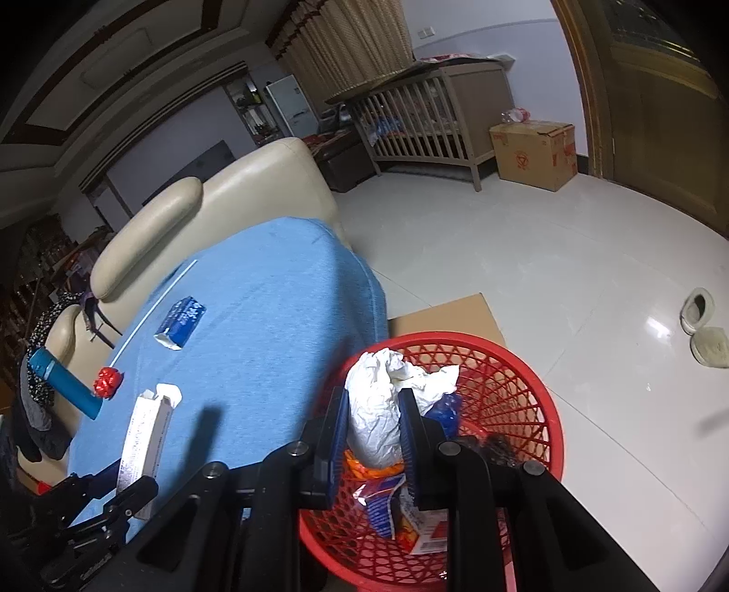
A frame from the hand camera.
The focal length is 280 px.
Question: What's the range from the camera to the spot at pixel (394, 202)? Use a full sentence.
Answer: The camera is separated from the spot at pixel (394, 202) by 1889 mm.

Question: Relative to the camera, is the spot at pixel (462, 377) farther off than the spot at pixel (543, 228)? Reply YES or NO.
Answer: NO.

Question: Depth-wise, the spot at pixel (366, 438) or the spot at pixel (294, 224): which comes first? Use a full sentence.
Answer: Measured from the camera, the closer of the spot at pixel (366, 438) and the spot at pixel (294, 224) is the spot at pixel (366, 438).

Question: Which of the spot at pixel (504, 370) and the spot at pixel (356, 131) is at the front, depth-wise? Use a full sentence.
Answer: Looking at the spot at pixel (504, 370) and the spot at pixel (356, 131), the camera sits closer to the spot at pixel (504, 370).

